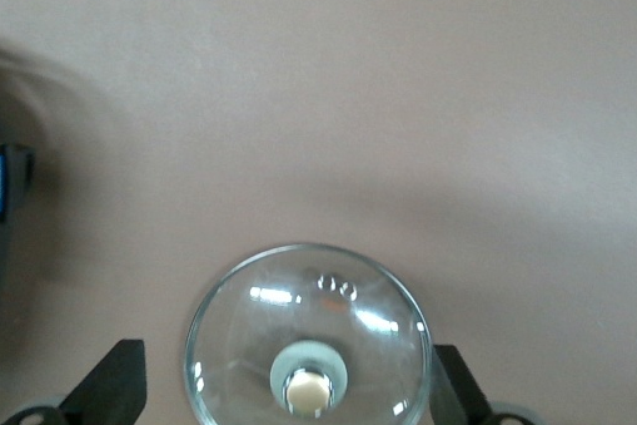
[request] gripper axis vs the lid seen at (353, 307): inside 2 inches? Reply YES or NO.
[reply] NO
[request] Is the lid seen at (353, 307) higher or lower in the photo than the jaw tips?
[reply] Higher.
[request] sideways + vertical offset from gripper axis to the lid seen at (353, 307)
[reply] Right: 4.3 centimetres; down: 8.1 centimetres.
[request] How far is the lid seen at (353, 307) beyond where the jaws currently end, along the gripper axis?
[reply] Approximately 30.0 centimetres.
